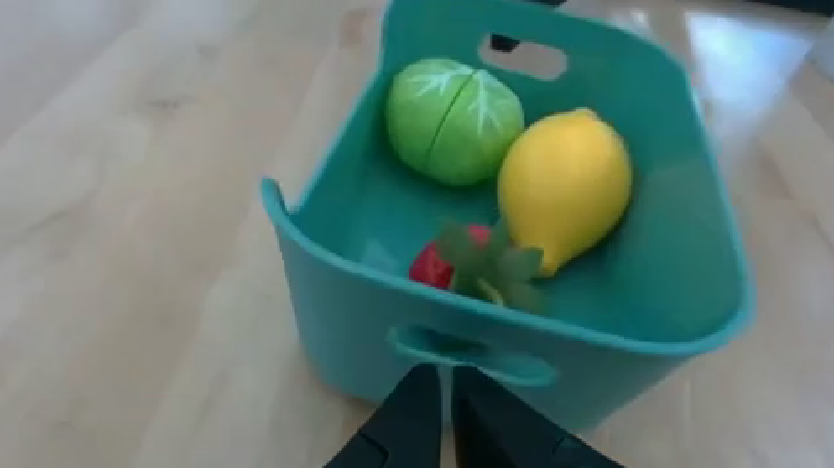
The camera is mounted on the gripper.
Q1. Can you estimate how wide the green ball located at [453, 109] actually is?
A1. Something like 0.049 metres.

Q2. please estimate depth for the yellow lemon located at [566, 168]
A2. I'd estimate 0.174 metres.

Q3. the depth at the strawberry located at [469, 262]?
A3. The camera is 0.152 metres from the strawberry located at [469, 262].

